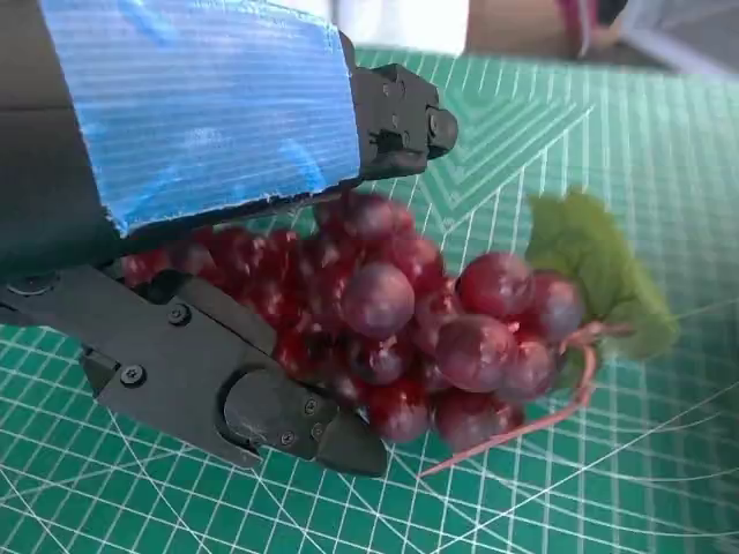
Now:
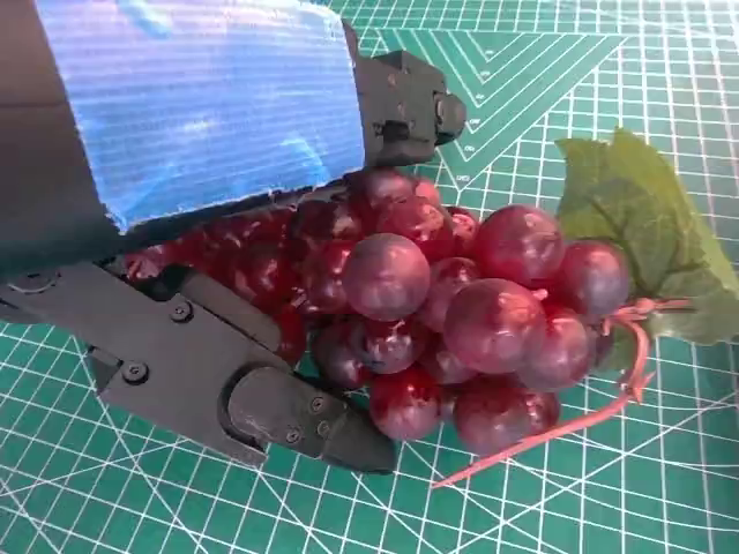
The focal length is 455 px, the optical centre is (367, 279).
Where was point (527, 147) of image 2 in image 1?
[505, 197]
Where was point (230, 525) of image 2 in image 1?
[231, 527]
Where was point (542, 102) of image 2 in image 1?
[519, 159]
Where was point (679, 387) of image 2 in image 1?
[630, 412]
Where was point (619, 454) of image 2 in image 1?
[578, 468]
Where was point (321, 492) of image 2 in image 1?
[316, 497]
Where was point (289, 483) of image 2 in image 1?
[287, 489]
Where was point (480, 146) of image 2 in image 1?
[464, 194]
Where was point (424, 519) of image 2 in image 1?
[409, 523]
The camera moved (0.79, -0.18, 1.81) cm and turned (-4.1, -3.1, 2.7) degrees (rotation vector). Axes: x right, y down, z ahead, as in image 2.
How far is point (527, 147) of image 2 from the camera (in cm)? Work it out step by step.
In image 1: (505, 197)
Lens distortion: small
Corrected for the turn = (505, 197) rotated by (4.1, 3.1, -2.7) degrees = (530, 154)
Parallax in y = 154 - 147 = 7 px, too small to triangulate
Depth ≈ 19.0 cm
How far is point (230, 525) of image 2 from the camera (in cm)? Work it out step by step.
In image 1: (231, 527)
Lens distortion: small
Corrected for the turn = (231, 527) rotated by (4.1, 3.1, -2.7) degrees = (272, 488)
Parallax in x = 272 - 230 = 42 px
Pixels from centre = 272 - 367 = -95 px
Depth = (focal length * move right - pixels from centre * move ahead) / parallax = (455 * 0.79 - (-95) * 1.81) / 42 = (359.45 - (-171.95)) / 42 = 531.4 / 42 = 12.7 cm
